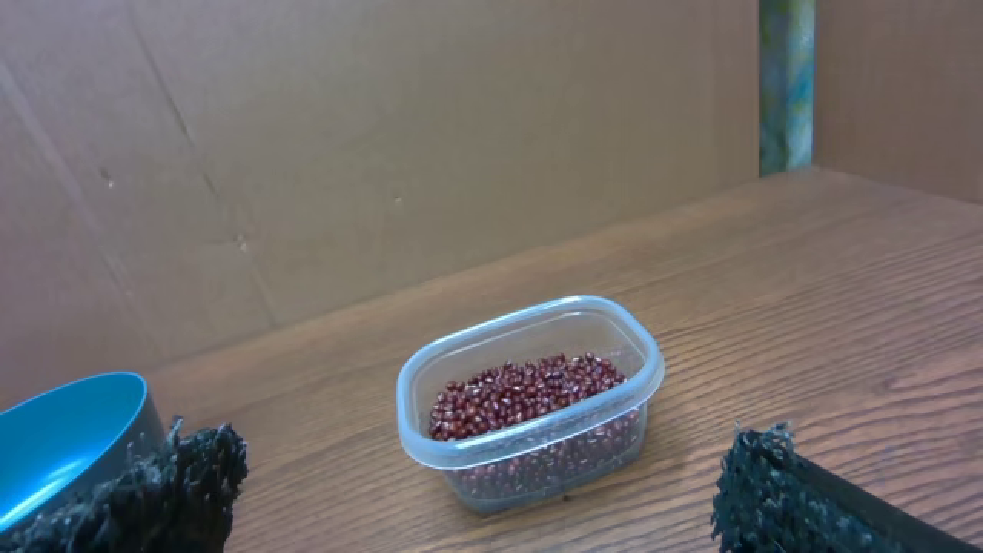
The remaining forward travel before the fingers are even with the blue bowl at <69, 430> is 21.8 cm.
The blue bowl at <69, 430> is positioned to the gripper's left.
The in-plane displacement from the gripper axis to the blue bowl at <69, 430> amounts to 31.9 cm to the left and 19.3 cm down.
